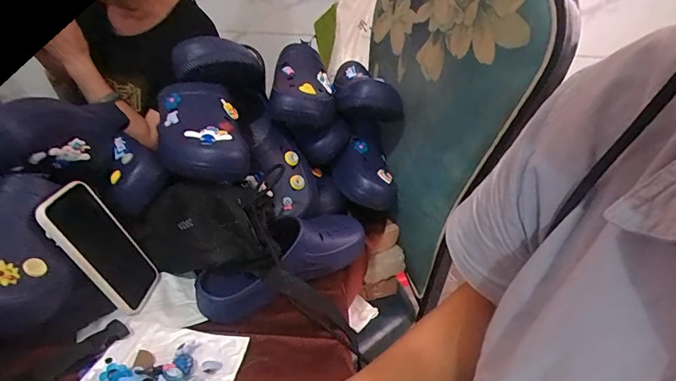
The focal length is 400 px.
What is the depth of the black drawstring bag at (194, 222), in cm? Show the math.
Endpoints: (129, 230), (270, 217)
Physical size ~ 19.3 cm
Size in the image = sqrt((270 - 129)**2 + (230 - 217)**2) = 142 px
Distance from the camera = focal length * physical size / size in the image = 400 * 19.3 / 142 = 54.4 cm
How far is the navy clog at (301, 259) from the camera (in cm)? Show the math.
Endpoints: (196, 303), (358, 221)
Physical size ~ 25.3 cm
Size in the image = sqrt((358 - 196)**2 + (303 - 221)**2) = 182 px
Distance from the camera = focal length * physical size / size in the image = 400 * 25.3 / 182 = 55.6 cm
